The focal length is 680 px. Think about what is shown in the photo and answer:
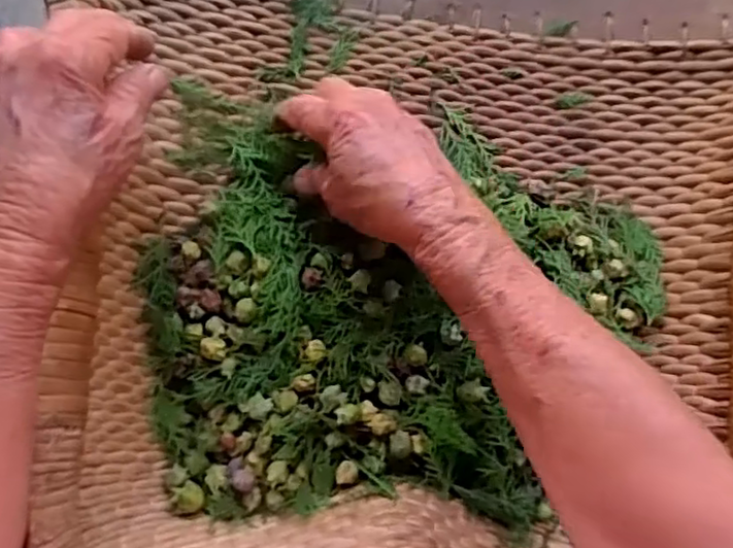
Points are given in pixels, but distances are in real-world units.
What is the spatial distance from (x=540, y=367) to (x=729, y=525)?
0.303 feet

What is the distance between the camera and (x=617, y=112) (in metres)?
0.470

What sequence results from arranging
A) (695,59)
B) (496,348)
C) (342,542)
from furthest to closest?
(695,59)
(342,542)
(496,348)

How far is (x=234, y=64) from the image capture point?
44.1 centimetres

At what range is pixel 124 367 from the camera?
376 millimetres

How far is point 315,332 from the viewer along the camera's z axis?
0.411 metres

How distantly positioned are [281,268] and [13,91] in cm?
17.2

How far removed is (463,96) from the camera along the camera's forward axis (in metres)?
0.466

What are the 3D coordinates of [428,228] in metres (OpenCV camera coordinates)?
(0.029, -0.022, 0.321)

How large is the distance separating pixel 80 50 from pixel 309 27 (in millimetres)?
193

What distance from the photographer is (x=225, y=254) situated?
0.410 m

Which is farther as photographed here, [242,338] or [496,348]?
[242,338]

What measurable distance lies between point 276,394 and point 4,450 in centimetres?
16.0

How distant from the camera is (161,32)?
0.420m

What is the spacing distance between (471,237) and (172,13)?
246 mm

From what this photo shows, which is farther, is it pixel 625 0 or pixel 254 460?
pixel 625 0

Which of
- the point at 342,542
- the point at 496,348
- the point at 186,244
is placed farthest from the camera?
the point at 186,244

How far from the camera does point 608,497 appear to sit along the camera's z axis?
0.914 ft

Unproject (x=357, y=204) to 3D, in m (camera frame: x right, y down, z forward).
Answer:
(-0.005, -0.035, 0.343)

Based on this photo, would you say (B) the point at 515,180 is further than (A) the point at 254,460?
Yes

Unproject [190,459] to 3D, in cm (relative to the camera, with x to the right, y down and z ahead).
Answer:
(-10.5, 11.1, 39.8)

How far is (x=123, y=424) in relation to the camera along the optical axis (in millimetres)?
374

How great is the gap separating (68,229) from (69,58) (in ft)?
0.241
